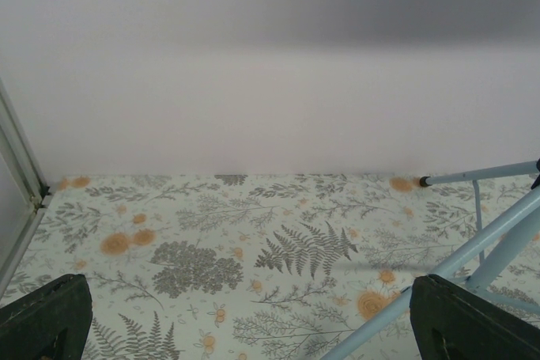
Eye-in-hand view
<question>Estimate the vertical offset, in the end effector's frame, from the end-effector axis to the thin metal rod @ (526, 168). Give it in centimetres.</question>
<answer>down by 8.1</answer>
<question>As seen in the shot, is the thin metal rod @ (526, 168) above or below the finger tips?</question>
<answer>above</answer>
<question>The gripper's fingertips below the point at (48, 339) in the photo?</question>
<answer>no</answer>
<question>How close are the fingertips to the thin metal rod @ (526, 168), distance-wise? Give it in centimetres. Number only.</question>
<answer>40.4</answer>
